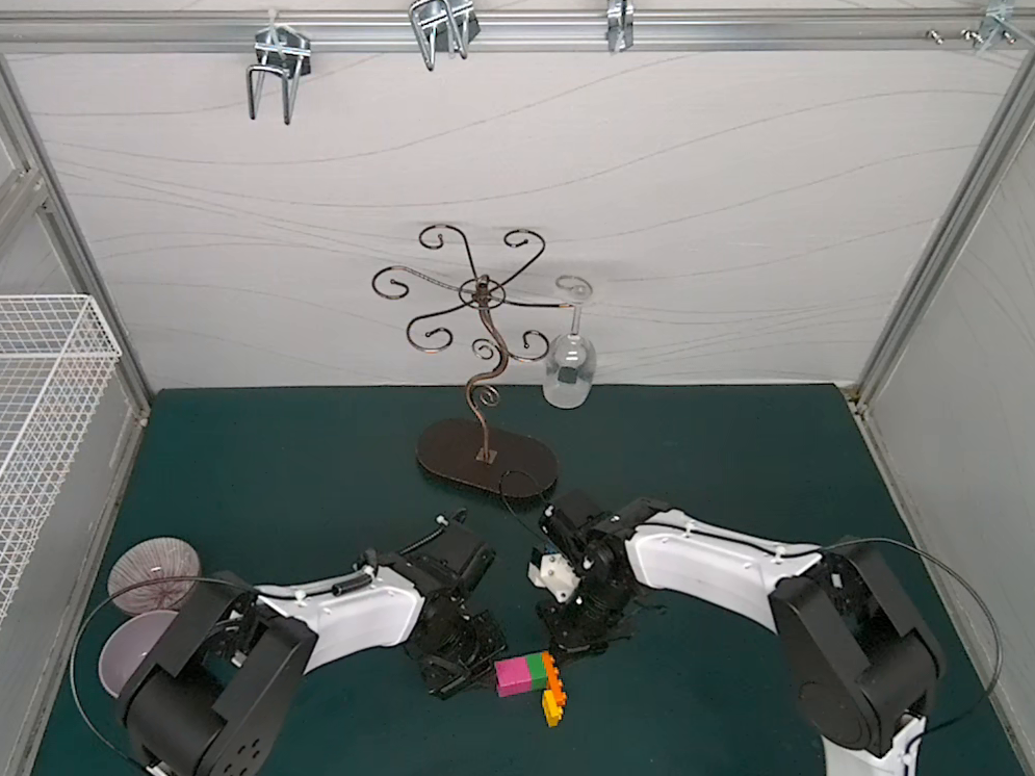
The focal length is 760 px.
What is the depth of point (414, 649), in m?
0.798
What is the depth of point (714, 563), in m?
0.622
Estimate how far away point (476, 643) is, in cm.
83.3
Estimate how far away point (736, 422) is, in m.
1.221
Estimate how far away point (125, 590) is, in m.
0.498
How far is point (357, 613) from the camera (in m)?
0.591
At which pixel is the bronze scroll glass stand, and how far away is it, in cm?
(469, 454), 112.9 cm
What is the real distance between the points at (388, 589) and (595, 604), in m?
0.256
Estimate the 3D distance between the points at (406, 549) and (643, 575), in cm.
24.2
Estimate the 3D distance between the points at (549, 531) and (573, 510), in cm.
4.0
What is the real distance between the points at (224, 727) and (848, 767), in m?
0.458
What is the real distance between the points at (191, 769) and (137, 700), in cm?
6.1
